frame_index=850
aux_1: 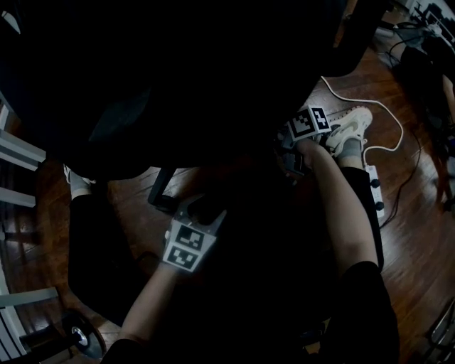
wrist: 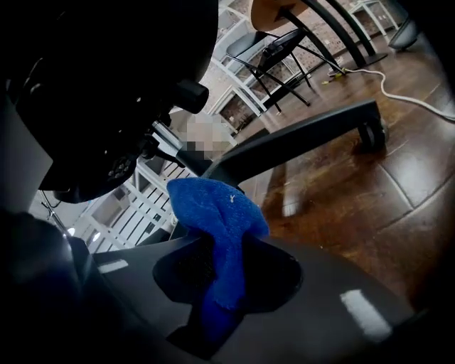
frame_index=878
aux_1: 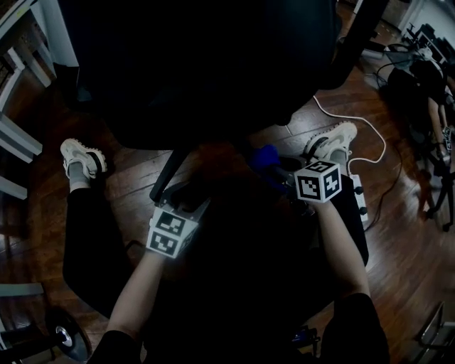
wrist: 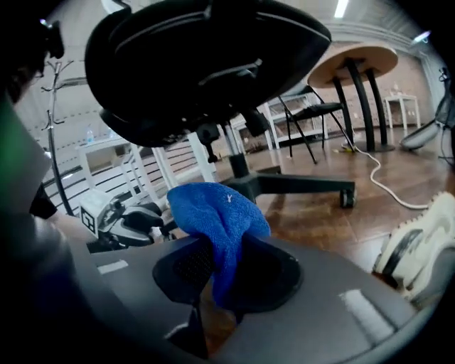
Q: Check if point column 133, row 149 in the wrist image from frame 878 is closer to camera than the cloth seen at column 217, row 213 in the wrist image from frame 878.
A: no
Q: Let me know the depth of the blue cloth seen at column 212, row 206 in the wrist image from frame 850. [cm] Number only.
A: 9.6
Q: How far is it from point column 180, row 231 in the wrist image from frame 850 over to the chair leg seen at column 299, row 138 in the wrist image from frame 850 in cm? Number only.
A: 33.5
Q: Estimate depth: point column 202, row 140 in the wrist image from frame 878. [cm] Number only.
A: 29.6
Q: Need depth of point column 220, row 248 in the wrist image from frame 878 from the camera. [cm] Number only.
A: 8.5
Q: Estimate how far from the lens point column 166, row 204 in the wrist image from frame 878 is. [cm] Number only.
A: 59.3
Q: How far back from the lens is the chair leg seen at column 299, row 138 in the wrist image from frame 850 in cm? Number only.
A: 14.2
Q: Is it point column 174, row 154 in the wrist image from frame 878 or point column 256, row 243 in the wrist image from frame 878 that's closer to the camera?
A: point column 256, row 243 in the wrist image from frame 878
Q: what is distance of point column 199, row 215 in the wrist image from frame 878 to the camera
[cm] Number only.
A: 9.3
